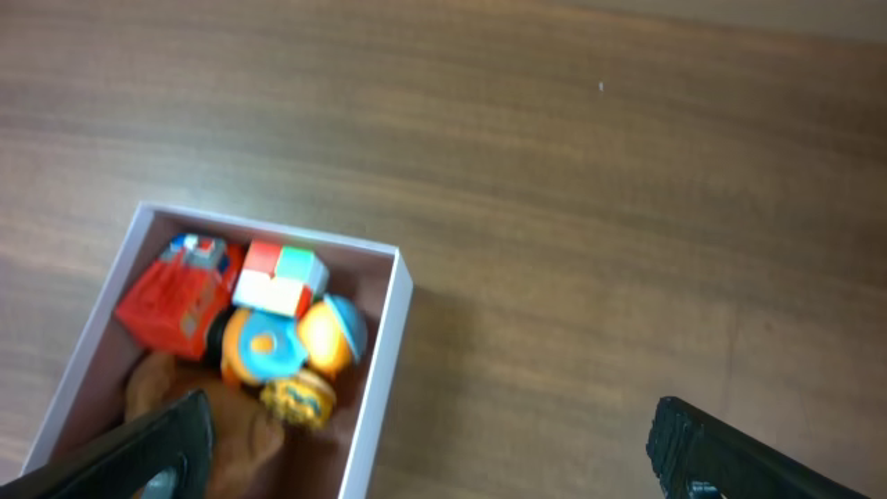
**Question:** Give me the range from the camera to the brown plush at [164, 380]. In metres, please.
**Answer:** 0.297

**Question:** Please report the distance between the fingertips and the multicoloured puzzle cube at [284, 275]. In metres, please.
**Answer:** 0.264

**Question:** Should the TCP slide left or right to align with the brown plush at [164, 380]?
**Answer:** left

